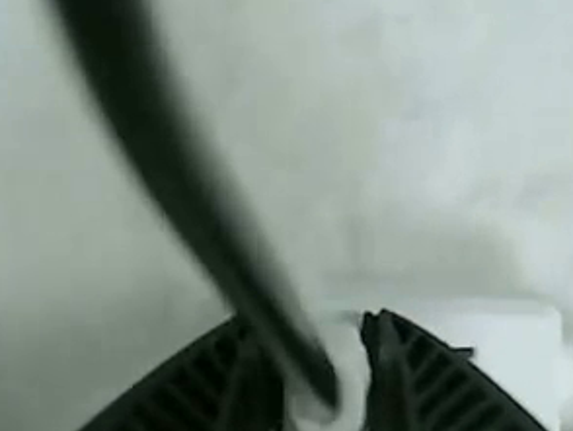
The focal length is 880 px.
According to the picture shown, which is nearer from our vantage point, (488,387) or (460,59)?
(488,387)

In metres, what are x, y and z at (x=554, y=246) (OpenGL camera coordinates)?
(0.044, -0.005, -0.142)

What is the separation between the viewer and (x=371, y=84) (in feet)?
0.48

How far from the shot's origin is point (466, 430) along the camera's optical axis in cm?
10.4

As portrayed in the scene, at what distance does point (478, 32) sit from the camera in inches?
5.81

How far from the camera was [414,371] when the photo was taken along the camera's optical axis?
0.12 meters

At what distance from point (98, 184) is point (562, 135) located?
7.7cm

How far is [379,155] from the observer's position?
0.478 feet

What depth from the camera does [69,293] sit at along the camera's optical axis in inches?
5.71

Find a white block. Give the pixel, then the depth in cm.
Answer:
(497, 334), 14.0 cm

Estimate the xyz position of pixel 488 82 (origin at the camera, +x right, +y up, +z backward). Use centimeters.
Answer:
(3.4, 2.2, -14.6)

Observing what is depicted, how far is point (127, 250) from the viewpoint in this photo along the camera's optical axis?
146mm

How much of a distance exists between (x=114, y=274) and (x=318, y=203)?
0.115 ft

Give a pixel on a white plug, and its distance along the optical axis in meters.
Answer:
[316,426], 0.123 meters

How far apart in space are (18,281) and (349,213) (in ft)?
0.18

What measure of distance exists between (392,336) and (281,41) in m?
0.05

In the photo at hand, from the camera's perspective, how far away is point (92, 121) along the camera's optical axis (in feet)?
0.49

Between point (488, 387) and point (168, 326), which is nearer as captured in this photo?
point (488, 387)
